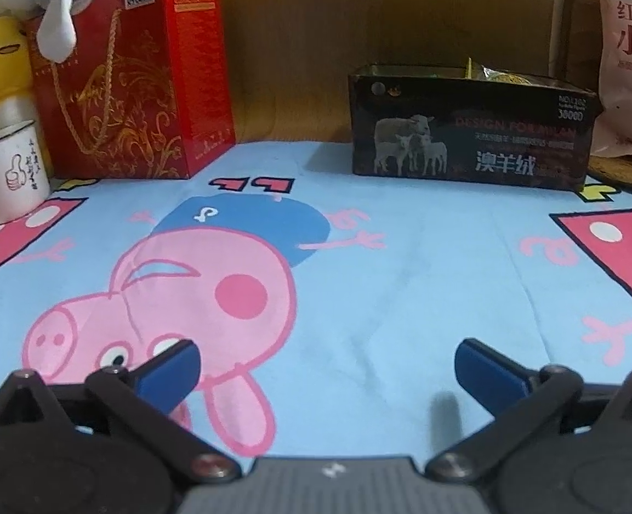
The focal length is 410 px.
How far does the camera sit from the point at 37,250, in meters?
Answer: It's roughly 0.272 meters from the lens.
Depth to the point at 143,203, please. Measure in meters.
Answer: About 0.322 meters.
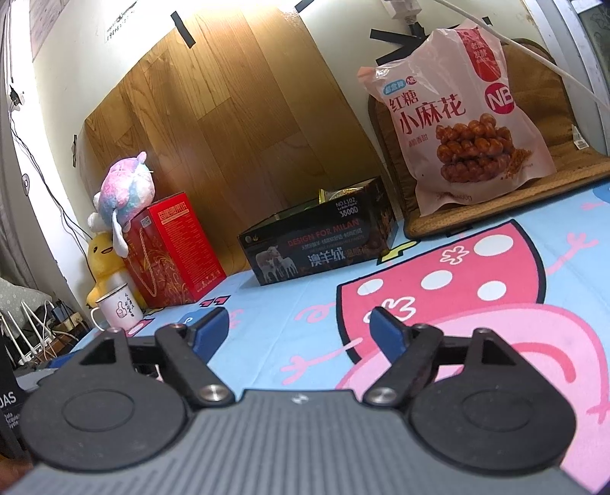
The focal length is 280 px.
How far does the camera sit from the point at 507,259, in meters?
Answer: It's roughly 0.189 meters from the lens.
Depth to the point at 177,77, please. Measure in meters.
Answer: About 0.473 meters.
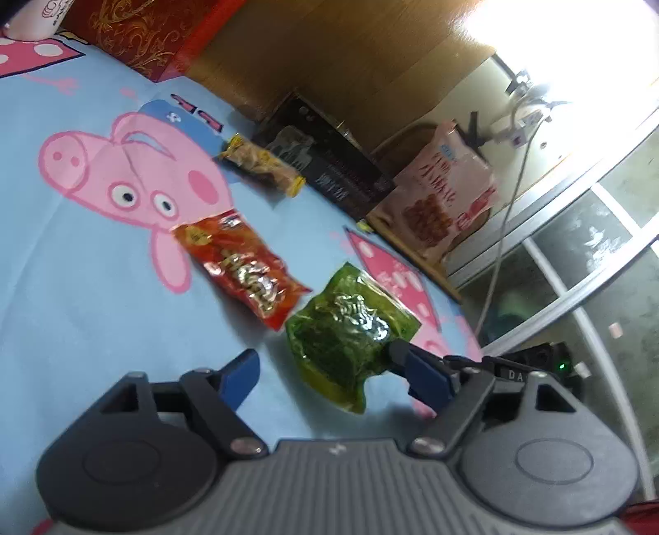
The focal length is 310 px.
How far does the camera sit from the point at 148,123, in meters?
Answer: It's roughly 0.202 meters from the lens.
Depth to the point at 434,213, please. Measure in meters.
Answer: About 0.551 meters.
